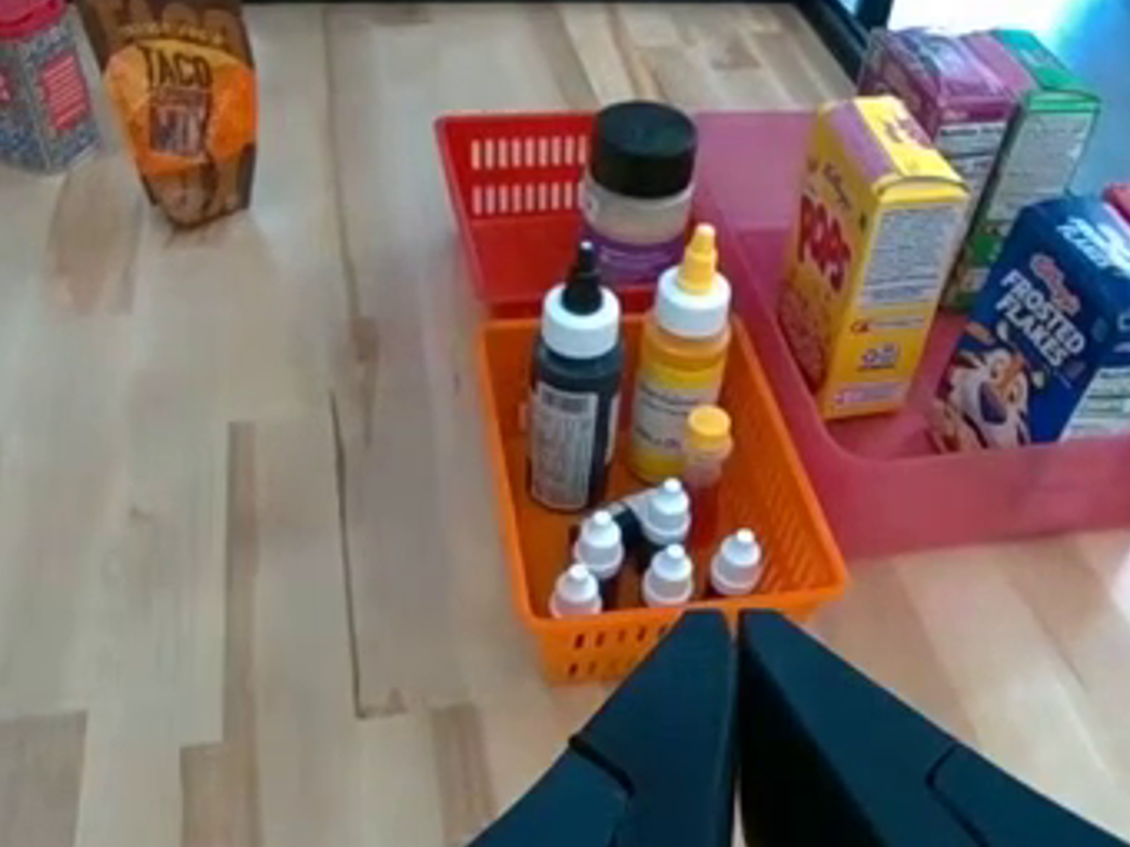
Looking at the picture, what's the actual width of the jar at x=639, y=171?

Approximately 1.8 inches.

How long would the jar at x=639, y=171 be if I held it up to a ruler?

I'd say 2.9 inches.

